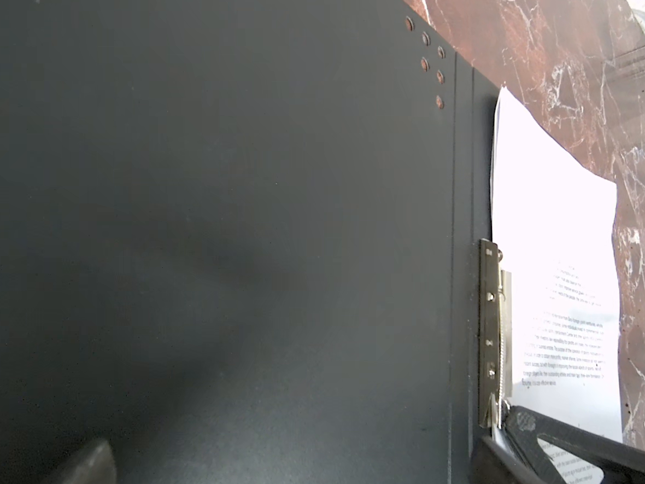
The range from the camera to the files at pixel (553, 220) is 303 mm.
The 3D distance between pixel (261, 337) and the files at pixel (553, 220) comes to 271 mm.
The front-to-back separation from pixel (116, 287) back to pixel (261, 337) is 28 mm.
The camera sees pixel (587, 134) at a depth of 391 mm.
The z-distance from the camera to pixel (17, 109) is 85 mm.
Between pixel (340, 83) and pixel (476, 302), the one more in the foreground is pixel (340, 83).
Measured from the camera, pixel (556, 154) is 321 mm away.
